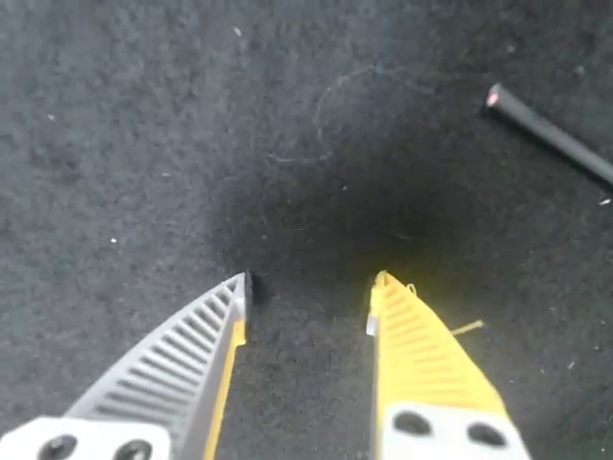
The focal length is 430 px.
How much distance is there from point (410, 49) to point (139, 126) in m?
0.079

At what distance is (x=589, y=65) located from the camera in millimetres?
115

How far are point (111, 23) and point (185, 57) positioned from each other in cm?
2.1

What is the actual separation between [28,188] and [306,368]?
0.374 feet

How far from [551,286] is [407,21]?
0.096m

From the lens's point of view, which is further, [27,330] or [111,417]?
[27,330]

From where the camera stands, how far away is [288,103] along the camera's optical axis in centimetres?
12.4

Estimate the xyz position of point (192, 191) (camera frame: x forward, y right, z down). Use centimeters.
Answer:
(13.7, -3.2, -1.0)

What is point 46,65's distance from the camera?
4.81 inches

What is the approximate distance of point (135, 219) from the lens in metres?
0.142

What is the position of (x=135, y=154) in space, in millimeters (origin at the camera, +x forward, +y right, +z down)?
(133, -48, -21)

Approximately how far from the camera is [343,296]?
0.151 metres

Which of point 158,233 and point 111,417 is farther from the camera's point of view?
point 158,233

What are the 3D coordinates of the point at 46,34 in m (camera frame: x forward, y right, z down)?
(0.119, -0.068, -0.051)

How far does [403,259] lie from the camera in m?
0.143

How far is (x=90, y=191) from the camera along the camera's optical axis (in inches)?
5.44

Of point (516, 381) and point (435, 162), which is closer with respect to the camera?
point (435, 162)

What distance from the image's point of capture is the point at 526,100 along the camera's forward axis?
0.120 m

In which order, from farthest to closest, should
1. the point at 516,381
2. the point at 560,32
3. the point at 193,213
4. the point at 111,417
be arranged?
the point at 516,381 → the point at 193,213 → the point at 560,32 → the point at 111,417

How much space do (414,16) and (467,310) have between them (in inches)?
3.77

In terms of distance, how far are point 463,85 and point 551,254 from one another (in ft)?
0.205

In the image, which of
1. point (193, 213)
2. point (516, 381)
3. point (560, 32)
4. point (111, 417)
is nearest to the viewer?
point (111, 417)

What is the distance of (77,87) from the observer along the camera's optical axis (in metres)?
0.125
